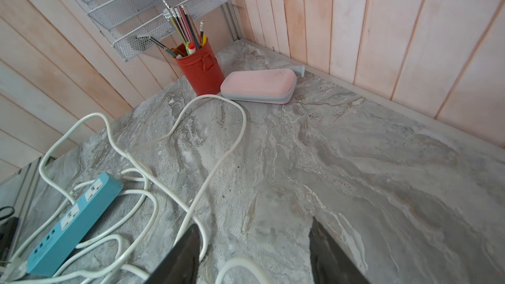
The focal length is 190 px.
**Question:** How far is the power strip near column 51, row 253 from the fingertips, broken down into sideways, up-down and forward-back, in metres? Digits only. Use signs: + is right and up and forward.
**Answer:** -0.332, -0.215, 0.118

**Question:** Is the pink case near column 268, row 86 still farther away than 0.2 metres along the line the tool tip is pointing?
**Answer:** Yes

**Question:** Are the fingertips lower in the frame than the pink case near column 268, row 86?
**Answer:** Yes

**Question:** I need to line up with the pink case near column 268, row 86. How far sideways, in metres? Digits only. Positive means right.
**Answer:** 0.021

